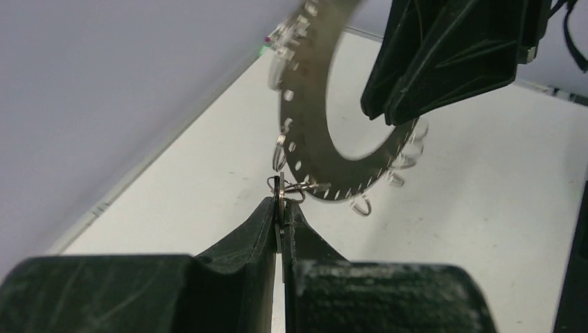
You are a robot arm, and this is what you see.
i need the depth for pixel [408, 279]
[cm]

3 centimetres

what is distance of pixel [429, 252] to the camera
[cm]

47 centimetres

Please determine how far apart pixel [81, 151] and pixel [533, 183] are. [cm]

79 centimetres

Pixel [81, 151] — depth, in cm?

51 centimetres

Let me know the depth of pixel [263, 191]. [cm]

55 centimetres

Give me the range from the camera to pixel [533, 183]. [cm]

52 centimetres

